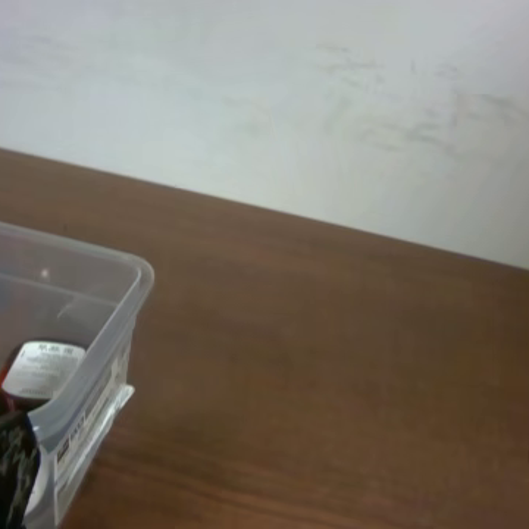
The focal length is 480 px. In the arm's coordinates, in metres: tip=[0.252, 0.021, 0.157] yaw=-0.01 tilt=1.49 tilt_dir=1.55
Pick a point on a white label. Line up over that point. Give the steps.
White label: at (44, 365)
Going straight down, the gripper lands: below the picture
Offset right in the picture ≈ -0.100 m
Offset up in the picture ≈ 0.133 m
Picture right, in the arm's axes = (cos(yaw), sin(yaw)) = (cos(-0.01), sin(-0.01)) = (1.000, -0.010)
Picture up, in the arm's axes = (-sin(yaw), cos(yaw)) = (0.010, 1.000)
Move = offset right × picture right + offset up × picture up = -0.100 × (1.000, -0.010) + 0.133 × (0.010, 1.000) = (-0.099, 0.134) m
New position = tip + move = (0.252, 0.021) + (-0.099, 0.134) = (0.153, 0.155) m
Distance to move = √((-0.099)² + 0.134²) = 0.167 m
Already lined up (within 0.02 m)? 0.167 ≥ 0.02, so no
